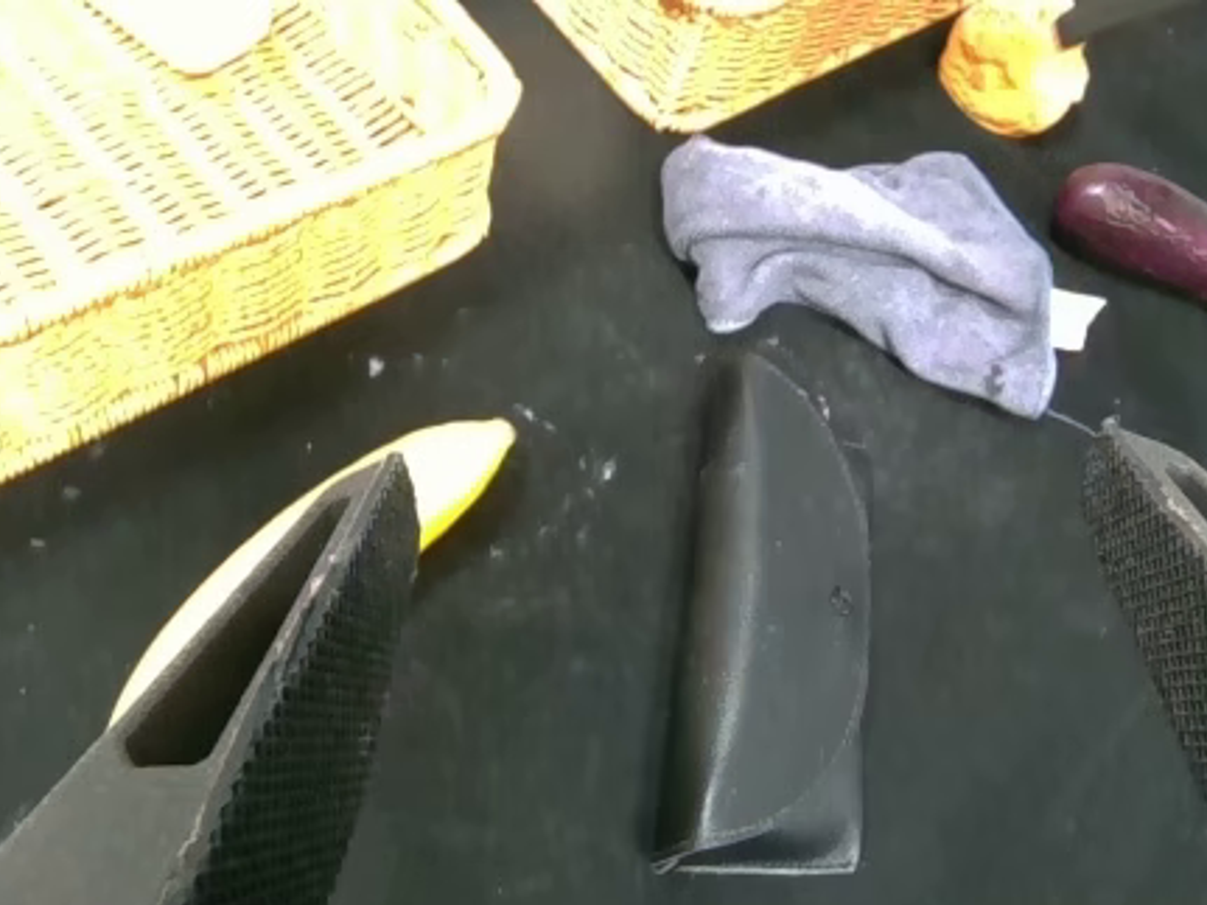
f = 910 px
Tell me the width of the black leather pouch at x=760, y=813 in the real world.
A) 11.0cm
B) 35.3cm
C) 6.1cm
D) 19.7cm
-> C)
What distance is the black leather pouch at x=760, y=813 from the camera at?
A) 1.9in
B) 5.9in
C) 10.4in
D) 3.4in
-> C)
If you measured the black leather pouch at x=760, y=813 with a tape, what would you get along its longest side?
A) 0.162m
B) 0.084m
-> A)
